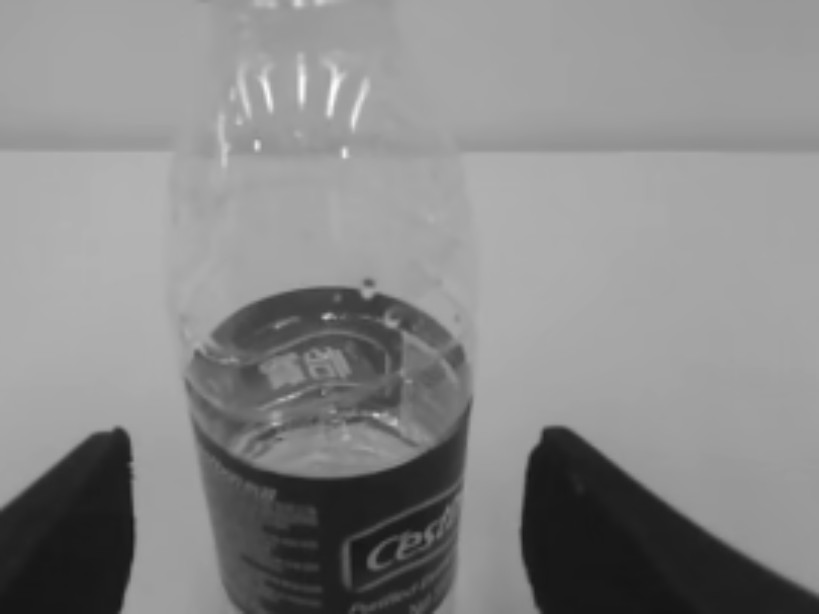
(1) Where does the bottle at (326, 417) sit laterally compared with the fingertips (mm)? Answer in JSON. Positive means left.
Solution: {"left_mm": -1}
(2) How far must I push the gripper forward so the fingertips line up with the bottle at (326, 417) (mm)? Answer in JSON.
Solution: {"result_mm": 16}
